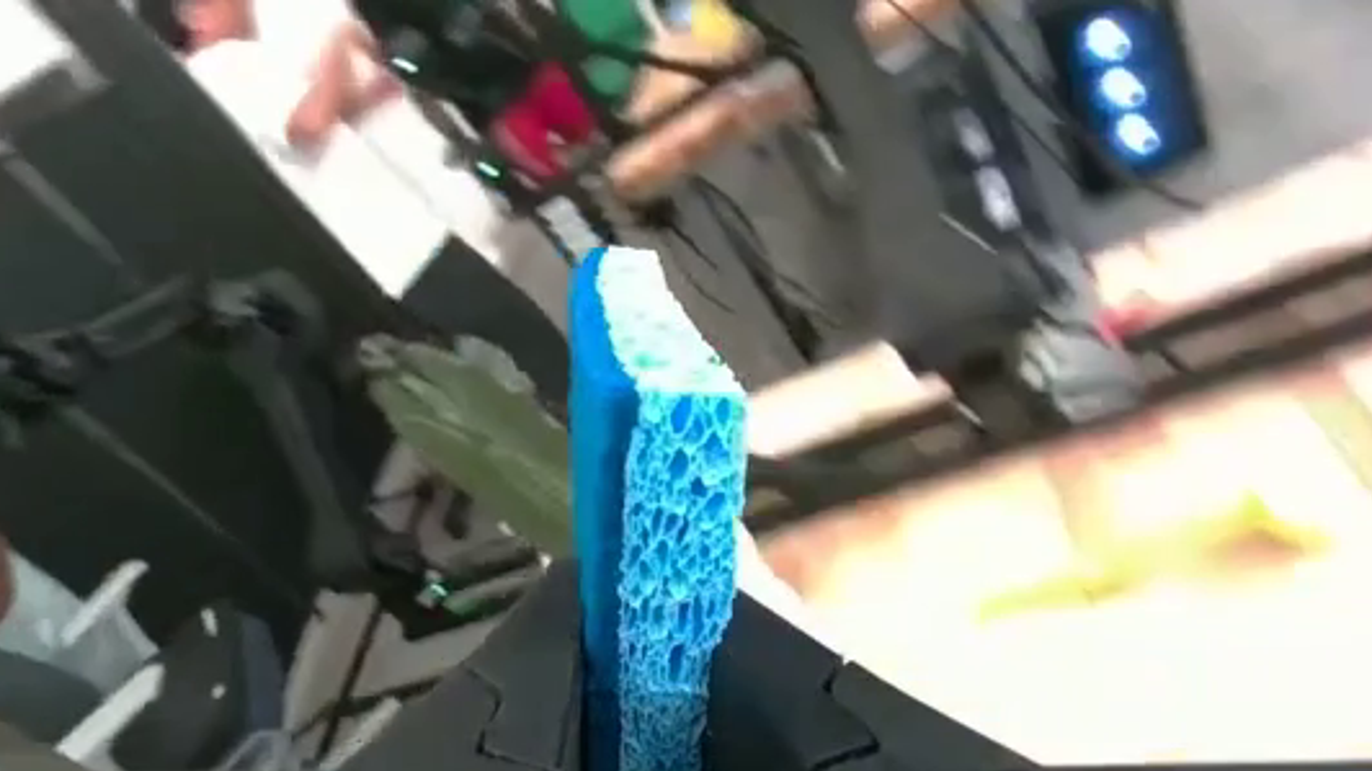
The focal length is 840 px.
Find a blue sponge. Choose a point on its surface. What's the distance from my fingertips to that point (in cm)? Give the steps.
Where the fingertips would meet: at (645, 602), depth ≈ 10.9 cm
Blue sponge: at (656, 388), depth ≈ 7.3 cm
Forward = object depth - fingertip depth = 7.3 - 10.9 = -3.6 cm
Right of the fingertips ≈ -0.2 cm
Down from the fingertips ≈ -2.5 cm
Total distance = sqrt(forward^2 + right^2 + down^2) = sqrt((-3.6)^2 + (-0.2)^2 + (-2.5)^2) = 4.4 cm
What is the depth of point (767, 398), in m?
0.841
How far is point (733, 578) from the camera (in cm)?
7.9
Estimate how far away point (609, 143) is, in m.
1.753
